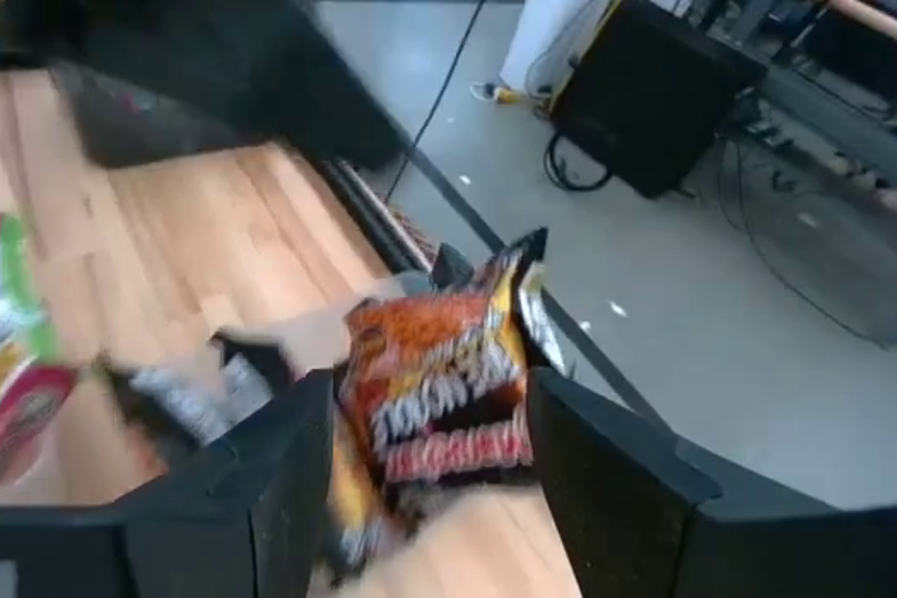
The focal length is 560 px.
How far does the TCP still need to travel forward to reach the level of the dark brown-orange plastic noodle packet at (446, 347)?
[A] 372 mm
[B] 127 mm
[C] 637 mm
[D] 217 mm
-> B
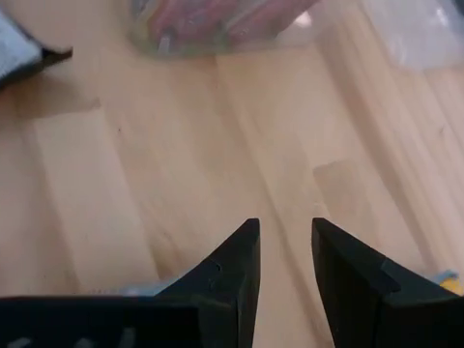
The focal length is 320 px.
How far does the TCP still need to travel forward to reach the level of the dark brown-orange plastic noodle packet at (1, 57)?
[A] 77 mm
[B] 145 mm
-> A
